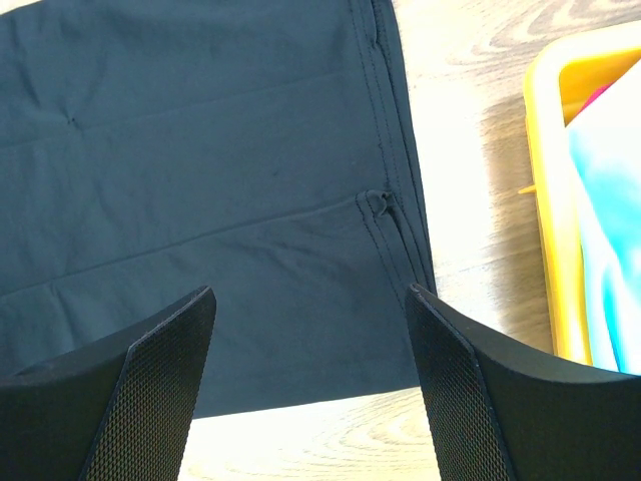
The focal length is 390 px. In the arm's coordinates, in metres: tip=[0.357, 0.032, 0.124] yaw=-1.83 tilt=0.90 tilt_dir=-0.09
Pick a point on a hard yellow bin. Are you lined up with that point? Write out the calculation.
Hard yellow bin: at (582, 62)
Spot straight below the gripper: (349, 275)
Offset right in the image: about 0.115 m
Offset up in the image: about 0.098 m
Image right, in the arm's axes = (cos(yaw), sin(yaw)) = (cos(-1.83), sin(-1.83)) = (-0.256, -0.967)
Image up, in the arm's axes = (-sin(yaw), cos(yaw)) = (0.967, -0.256)
Move = offset right * image right + offset up * image up = 0.115 * (-0.256, -0.967) + 0.098 * (0.967, -0.256) = (0.065, -0.136) m
New position = tip + move = (0.357, 0.032) + (0.065, -0.136) = (0.422, -0.104) m
Length of the move = sqrt(0.065^2 + (-0.136)^2) = 0.151 m
Lined up (within 0.02 m)? 0.151 >= 0.02, so no
